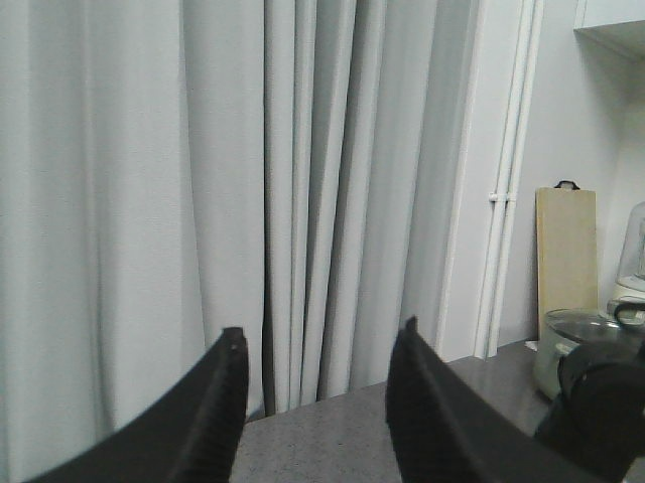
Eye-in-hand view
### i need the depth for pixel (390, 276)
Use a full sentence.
In this image, the depth of pixel (390, 276) is roughly 91.0 cm.

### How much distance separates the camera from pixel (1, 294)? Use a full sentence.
From the viewpoint of this photo, pixel (1, 294) is 52.3 cm away.

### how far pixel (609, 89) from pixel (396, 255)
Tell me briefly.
Straight-line distance, pixel (609, 89) to pixel (396, 255): 83.5 cm.

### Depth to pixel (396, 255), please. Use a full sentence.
The scene depth at pixel (396, 255) is 90.7 cm.

